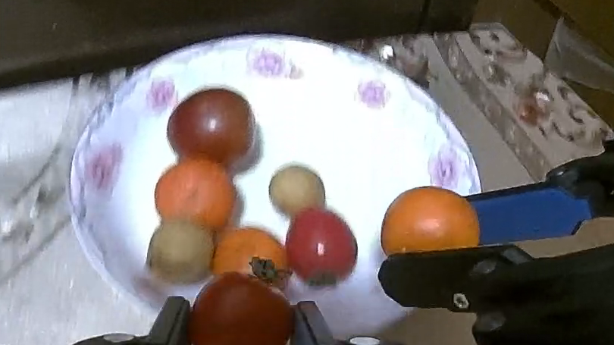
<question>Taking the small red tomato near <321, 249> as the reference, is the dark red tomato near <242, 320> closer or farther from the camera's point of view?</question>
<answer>closer</answer>
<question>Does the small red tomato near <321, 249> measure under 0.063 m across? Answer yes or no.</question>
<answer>yes</answer>
